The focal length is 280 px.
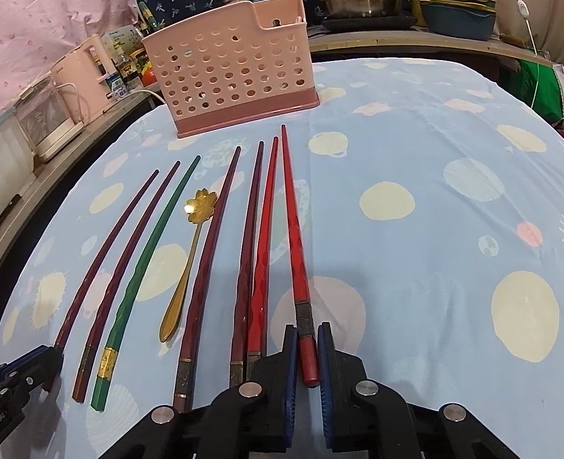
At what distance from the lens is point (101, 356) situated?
140 mm

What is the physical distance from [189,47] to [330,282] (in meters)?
0.292

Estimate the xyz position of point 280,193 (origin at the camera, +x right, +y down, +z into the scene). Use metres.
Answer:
(-0.001, -0.025, 0.200)

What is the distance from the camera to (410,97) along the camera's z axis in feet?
0.927

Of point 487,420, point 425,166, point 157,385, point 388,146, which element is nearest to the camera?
point 487,420

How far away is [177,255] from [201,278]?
0.035m

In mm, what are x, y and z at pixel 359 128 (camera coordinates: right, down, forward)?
(68, -94, 243)

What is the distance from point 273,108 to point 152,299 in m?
0.251

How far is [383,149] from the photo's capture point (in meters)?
0.210

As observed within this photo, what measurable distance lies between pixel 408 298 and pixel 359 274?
28 millimetres

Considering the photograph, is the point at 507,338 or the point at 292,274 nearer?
the point at 507,338

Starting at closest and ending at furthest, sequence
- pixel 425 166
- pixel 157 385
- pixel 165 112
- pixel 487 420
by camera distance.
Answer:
pixel 487 420 < pixel 157 385 < pixel 425 166 < pixel 165 112

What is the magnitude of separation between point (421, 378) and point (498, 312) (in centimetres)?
5.1

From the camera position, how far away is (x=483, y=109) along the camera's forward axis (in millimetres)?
240

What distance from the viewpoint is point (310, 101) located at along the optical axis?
0.313m

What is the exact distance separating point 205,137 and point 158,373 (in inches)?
10.28

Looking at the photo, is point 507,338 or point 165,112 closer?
point 507,338

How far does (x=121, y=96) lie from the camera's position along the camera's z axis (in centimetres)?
77.6

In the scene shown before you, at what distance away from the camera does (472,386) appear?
8.4cm

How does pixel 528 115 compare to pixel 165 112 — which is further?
pixel 165 112

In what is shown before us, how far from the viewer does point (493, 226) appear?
13.4 cm

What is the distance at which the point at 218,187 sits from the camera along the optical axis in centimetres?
22.8

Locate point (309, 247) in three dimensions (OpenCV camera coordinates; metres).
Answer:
(0.015, 0.010, 0.158)
